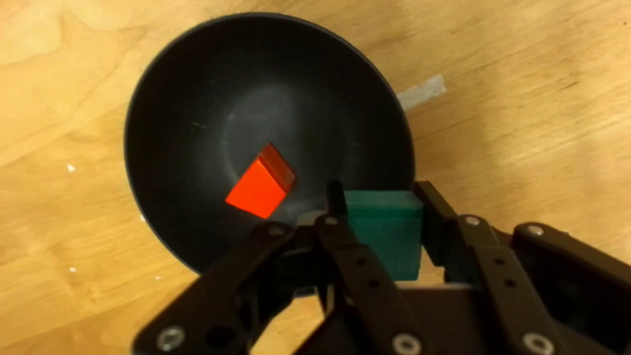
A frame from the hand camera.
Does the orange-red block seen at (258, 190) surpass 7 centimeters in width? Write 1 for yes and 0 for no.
0
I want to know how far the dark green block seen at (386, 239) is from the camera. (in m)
0.151 meters
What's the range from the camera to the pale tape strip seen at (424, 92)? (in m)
0.247 meters
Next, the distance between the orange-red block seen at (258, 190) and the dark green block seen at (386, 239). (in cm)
12.4 centimeters
